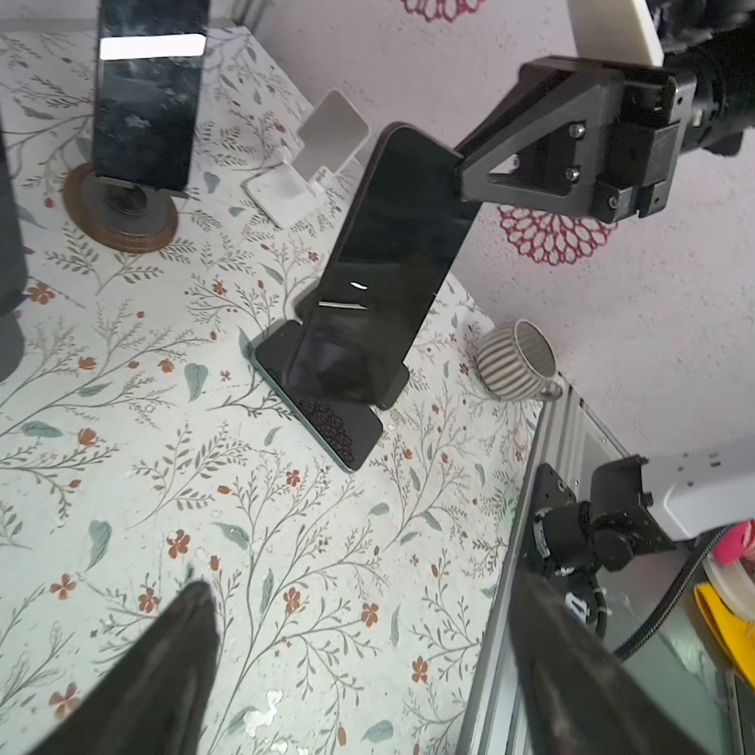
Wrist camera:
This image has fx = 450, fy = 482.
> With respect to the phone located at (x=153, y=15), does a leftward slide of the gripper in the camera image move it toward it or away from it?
Toward it
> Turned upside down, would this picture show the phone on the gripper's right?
Yes
